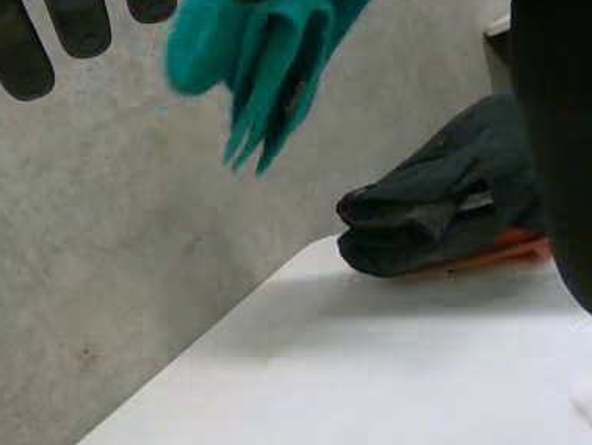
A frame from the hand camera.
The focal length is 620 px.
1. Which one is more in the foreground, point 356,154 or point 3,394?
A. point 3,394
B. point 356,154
A.
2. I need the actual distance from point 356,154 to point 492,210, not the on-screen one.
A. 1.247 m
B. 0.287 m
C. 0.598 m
C.
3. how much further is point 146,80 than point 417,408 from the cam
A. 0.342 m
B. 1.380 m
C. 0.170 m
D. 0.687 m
A.
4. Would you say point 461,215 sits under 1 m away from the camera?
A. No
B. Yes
B.
